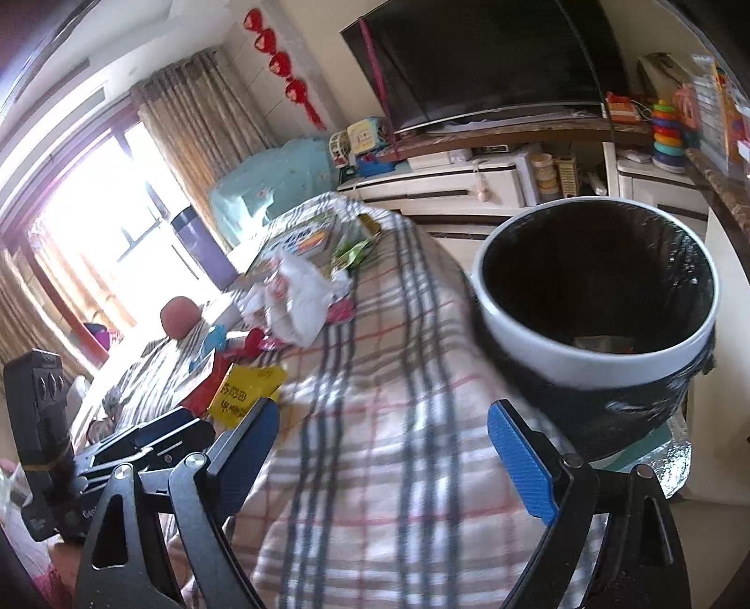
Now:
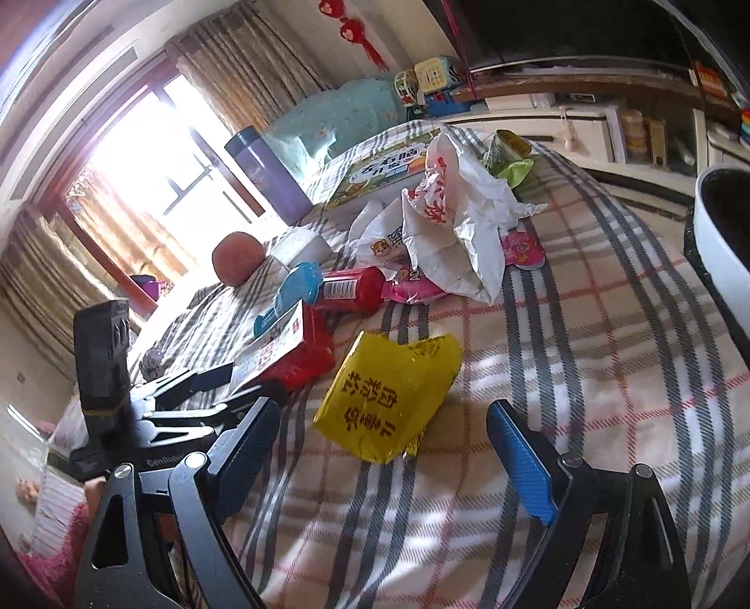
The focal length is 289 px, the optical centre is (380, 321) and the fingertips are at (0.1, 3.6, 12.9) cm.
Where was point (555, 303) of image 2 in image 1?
[352, 344]
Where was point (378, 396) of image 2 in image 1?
[238, 395]
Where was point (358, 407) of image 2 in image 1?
[228, 401]
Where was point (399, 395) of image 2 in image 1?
[247, 395]
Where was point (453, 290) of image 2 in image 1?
[287, 340]
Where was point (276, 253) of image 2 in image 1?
[205, 316]
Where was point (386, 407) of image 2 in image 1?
[241, 401]
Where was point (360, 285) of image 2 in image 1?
[247, 340]
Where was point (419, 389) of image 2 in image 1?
[259, 393]
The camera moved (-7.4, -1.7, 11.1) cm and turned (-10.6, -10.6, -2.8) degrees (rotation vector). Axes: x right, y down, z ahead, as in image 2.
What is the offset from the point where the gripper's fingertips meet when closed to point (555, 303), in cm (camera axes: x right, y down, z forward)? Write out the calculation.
Same point in image 1: (352, 344)
Lens distortion: too large to triangulate
Depth by eye ≈ 13.6 cm
Right of the camera ≈ 9.5 cm
Down from the camera ≈ -1.0 cm
Offset = (right, down, depth) − fingertips = (9.5, -1.0, 13.6) − (0.1, 3.6, 12.9) = (9.4, -4.6, 0.7) cm
Is that point where the fingertips would close? no
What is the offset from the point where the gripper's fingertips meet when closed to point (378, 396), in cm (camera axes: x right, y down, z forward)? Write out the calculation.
Same point in image 1: (238, 395)
Lens distortion: too large to triangulate
Depth by eye ≈ 11.5 cm
Right of the camera = (x − centre x) × depth / focal length = (378 − 380) × 11.5 / 289 = -0.1 cm
Down from the camera = (y − centre y) × depth / focal length = (396 − 321) × 11.5 / 289 = 3.0 cm
Offset = (right, down, depth) − fingertips = (-0.1, 3.0, 11.5) − (0.1, 3.6, 12.9) = (-0.2, -0.6, -1.4) cm
Is that point where the fingertips would close? yes
